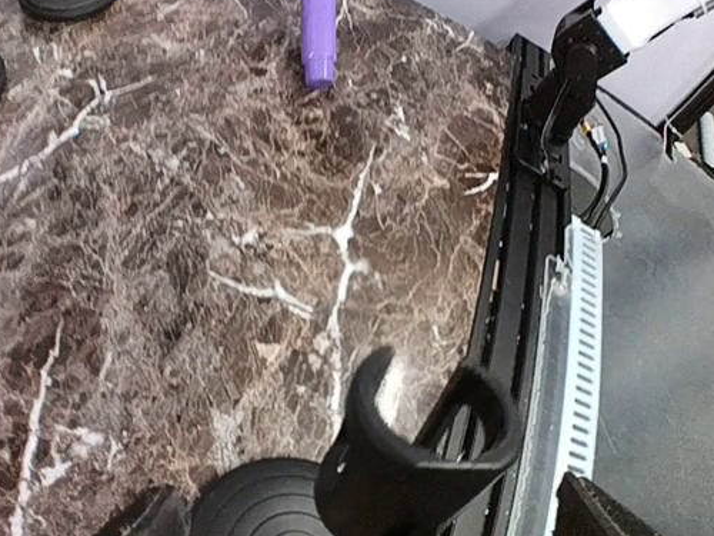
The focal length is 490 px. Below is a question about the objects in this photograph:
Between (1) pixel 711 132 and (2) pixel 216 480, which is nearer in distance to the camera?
(2) pixel 216 480

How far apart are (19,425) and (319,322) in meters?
0.191

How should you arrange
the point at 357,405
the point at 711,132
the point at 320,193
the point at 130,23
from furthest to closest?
the point at 711,132 → the point at 130,23 → the point at 320,193 → the point at 357,405

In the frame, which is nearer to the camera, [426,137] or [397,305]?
[397,305]

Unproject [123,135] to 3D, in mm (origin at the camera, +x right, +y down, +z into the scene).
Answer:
(-171, -96, 323)

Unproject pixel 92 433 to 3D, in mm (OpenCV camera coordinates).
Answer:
(-141, 89, 225)

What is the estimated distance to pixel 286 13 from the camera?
0.465 metres

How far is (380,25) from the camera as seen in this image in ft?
1.690

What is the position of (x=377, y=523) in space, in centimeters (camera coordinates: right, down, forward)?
(0.5, 6.0, 10.4)

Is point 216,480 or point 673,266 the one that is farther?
point 673,266

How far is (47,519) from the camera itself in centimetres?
19.3

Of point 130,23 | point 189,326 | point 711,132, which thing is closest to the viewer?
point 189,326

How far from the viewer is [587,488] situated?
0.082 meters

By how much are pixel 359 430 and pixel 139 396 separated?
19.5cm

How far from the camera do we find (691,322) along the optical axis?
0.451 metres

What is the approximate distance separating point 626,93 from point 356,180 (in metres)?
0.539

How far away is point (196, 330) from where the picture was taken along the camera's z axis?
276mm

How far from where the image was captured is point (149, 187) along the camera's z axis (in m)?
0.310

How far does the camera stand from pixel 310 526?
229 mm

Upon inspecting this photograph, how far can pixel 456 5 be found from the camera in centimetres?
63.9

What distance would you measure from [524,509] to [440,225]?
8.78 inches

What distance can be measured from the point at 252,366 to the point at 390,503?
19.1 centimetres

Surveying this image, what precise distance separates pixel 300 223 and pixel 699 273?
495 mm
